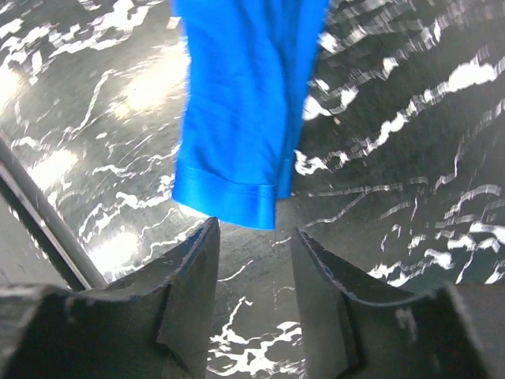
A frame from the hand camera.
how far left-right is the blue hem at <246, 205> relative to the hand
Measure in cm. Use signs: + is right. -0.4
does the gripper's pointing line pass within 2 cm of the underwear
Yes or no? No.
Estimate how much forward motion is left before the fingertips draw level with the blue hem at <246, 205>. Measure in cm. 4.7
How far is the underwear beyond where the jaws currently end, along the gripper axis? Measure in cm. 11.8
